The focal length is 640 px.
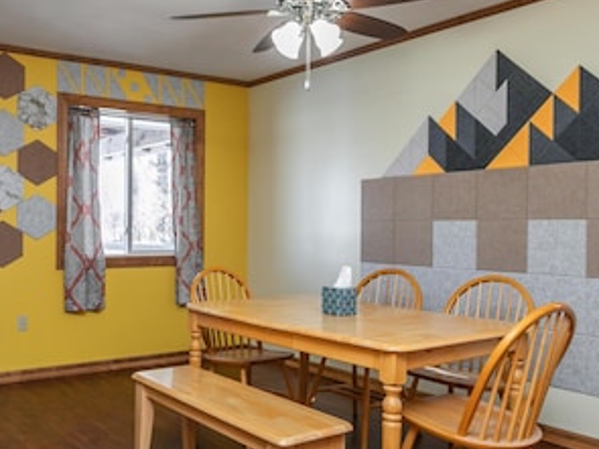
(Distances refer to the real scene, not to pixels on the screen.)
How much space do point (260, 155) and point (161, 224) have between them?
1072 mm

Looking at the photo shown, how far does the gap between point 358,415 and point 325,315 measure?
116cm

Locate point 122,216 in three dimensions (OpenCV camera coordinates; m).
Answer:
(-1.45, -0.07, 5.09)

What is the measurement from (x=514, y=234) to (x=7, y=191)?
3.27 meters

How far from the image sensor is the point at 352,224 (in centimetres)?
484

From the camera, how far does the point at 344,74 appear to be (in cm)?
491

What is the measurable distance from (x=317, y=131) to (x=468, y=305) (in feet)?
6.38

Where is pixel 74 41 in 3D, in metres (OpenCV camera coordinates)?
(-1.57, -1.27, 4.27)

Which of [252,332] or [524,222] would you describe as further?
[524,222]

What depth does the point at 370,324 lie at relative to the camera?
2767 mm

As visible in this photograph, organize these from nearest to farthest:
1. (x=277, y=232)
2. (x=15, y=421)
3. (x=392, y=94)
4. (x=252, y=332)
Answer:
(x=252, y=332), (x=15, y=421), (x=392, y=94), (x=277, y=232)

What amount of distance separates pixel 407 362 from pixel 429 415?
0.95ft

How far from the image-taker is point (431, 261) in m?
4.32

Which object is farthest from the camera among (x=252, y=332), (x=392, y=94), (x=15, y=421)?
(x=392, y=94)

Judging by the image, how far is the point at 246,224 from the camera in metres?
5.78

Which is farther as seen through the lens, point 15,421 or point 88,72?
point 88,72

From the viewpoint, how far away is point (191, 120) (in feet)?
17.8

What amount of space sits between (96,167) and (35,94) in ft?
2.30

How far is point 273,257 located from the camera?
5.50 m

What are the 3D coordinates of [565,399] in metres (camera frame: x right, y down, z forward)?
(1.35, 0.92, 3.70)

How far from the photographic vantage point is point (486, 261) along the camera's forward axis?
405cm

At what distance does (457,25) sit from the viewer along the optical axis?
422 centimetres

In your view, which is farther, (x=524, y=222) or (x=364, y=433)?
(x=524, y=222)
